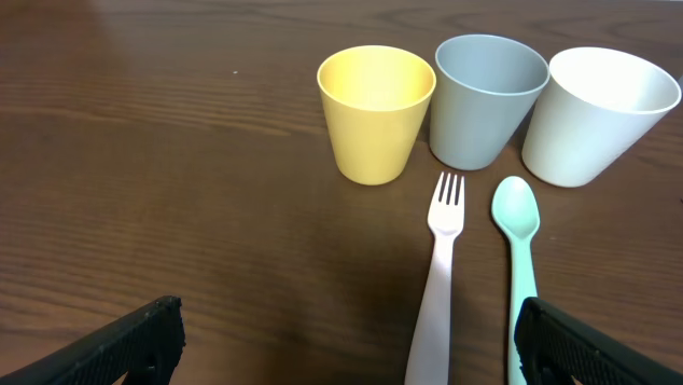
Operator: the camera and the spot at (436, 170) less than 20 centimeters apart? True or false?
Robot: False.
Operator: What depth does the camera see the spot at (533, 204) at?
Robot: 25.2 centimeters.
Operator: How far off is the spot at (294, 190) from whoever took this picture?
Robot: 27.7 centimeters.
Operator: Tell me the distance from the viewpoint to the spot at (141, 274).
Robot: 23.4 centimeters.
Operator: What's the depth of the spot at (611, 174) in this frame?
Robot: 28.1 centimeters.
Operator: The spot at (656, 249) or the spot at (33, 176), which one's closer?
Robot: The spot at (656, 249).
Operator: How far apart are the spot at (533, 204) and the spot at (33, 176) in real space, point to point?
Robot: 40.1 centimeters.
